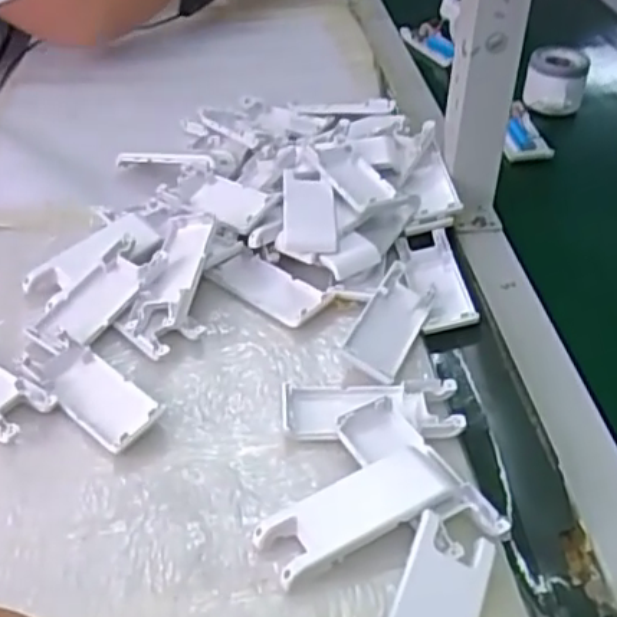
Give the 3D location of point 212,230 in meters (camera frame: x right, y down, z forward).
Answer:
(-0.070, -0.056, 0.589)

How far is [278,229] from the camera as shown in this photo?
604 millimetres

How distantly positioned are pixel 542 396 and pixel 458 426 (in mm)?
71

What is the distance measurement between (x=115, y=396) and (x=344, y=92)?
0.508 metres

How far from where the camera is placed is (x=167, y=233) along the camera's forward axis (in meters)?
0.597

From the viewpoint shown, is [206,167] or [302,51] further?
[302,51]

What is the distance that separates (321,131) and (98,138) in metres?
0.212

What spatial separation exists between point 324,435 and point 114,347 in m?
0.157

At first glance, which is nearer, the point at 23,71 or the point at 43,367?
the point at 43,367

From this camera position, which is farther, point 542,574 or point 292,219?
point 292,219

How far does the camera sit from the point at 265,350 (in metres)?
0.542

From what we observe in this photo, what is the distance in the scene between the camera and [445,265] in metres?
0.613

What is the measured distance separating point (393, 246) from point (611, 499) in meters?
0.241

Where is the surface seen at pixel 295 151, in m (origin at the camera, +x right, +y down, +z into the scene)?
(-0.011, -0.128, 0.666)

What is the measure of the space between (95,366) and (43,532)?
0.384 ft

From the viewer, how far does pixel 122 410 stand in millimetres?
480

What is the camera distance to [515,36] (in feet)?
1.985

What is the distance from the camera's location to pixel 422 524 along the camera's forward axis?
415 millimetres

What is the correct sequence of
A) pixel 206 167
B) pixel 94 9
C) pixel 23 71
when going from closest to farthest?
pixel 206 167 < pixel 23 71 < pixel 94 9

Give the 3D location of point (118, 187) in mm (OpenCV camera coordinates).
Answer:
(-168, -107, 714)

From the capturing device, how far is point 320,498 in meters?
0.435

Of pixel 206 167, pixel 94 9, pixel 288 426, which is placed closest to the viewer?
pixel 288 426

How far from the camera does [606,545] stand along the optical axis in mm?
449
